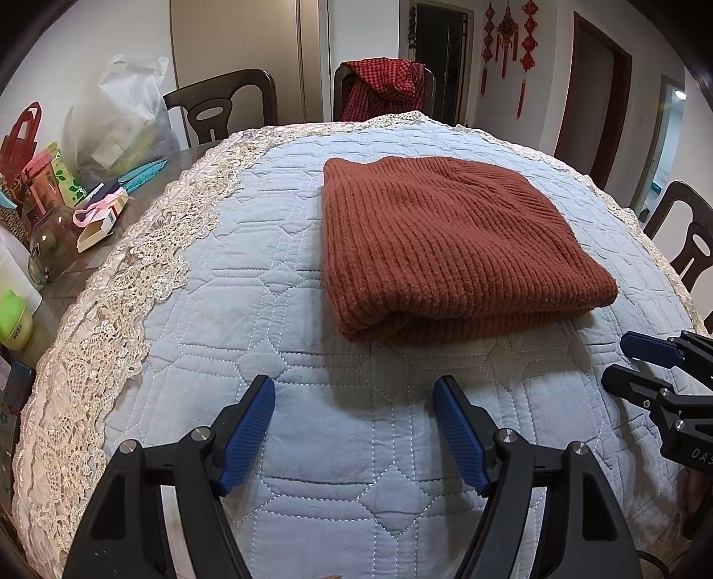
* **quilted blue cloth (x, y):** (285, 312)
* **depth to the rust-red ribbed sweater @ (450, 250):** 11.6 cm.
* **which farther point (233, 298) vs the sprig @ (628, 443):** No sprig in view.
